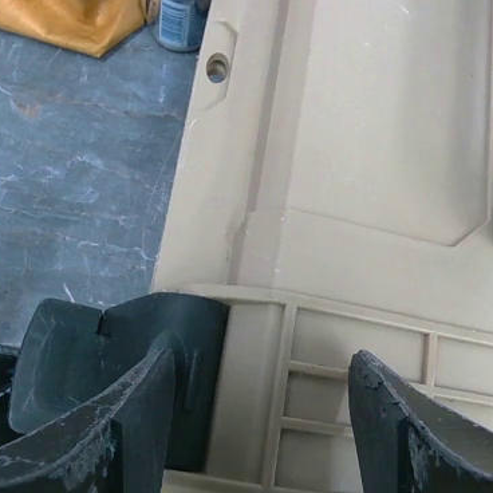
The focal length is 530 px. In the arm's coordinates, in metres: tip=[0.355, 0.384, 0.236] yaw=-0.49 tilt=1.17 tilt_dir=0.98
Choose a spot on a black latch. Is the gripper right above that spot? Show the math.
Black latch: at (68, 361)
Going straight down, the gripper lands at: (258, 364)
Gap right in the image ~ -0.057 m
Gap up in the image ~ 0.007 m
Image right, in the arm's axes = (cos(yaw), sin(yaw)) = (cos(-0.49), sin(-0.49)) = (0.882, -0.471)
Image up, in the arm's axes = (-sin(yaw), cos(yaw)) = (0.471, 0.882)
Move = gap right * image right + gap up * image up = -0.057 * (0.882, -0.471) + 0.007 * (0.471, 0.882) = (-0.047, 0.033) m
Target = tip + move = (0.355, 0.384) + (-0.047, 0.033) = (0.308, 0.417) m
Distance to move = sqrt((-0.047)**2 + 0.033**2) = 0.057 m
Lined up (within 0.02 m)? 0.057 >= 0.02, so no
